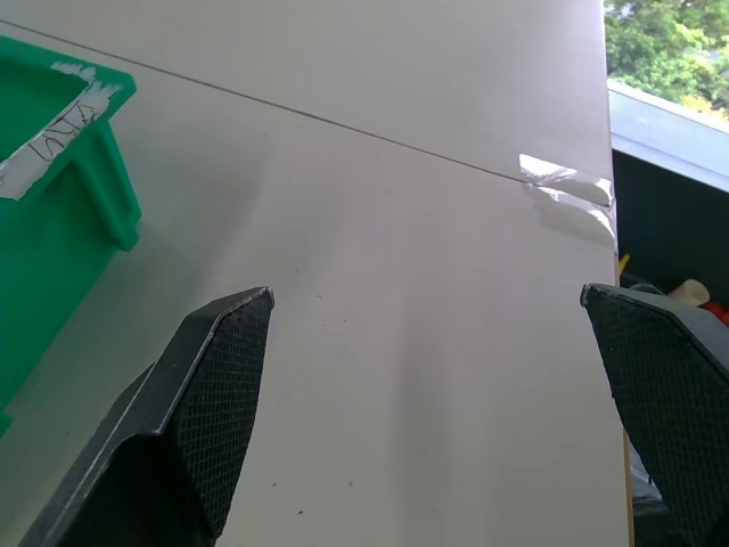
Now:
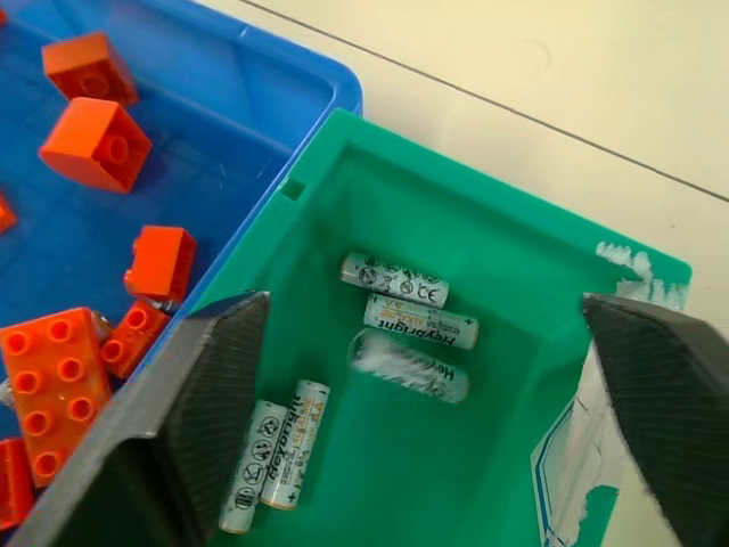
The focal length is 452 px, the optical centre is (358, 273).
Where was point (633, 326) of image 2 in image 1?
on the gripper
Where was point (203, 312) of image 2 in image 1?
on the gripper
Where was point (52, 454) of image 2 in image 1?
out of view
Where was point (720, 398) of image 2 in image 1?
on the gripper
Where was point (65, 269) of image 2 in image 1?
out of view
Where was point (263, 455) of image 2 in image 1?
out of view
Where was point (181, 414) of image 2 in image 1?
on the gripper
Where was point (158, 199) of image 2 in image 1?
out of view
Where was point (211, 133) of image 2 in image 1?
out of view
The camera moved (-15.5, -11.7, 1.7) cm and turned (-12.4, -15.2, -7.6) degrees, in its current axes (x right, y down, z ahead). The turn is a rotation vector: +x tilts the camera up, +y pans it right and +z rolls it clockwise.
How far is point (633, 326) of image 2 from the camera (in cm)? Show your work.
Match in image 1: it moves with the camera, so can't triangulate
Estimated depth ≈ 8.1 cm
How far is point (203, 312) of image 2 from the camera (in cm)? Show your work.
Match in image 1: it moves with the camera, so can't triangulate
Estimated depth ≈ 7.9 cm
